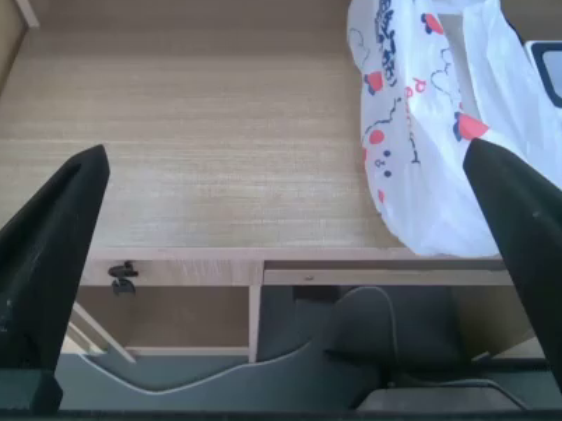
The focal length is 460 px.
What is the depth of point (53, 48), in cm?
52.5
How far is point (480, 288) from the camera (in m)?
0.890
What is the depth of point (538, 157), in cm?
36.0
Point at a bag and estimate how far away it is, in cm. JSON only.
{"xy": [455, 91], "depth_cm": 33.4}
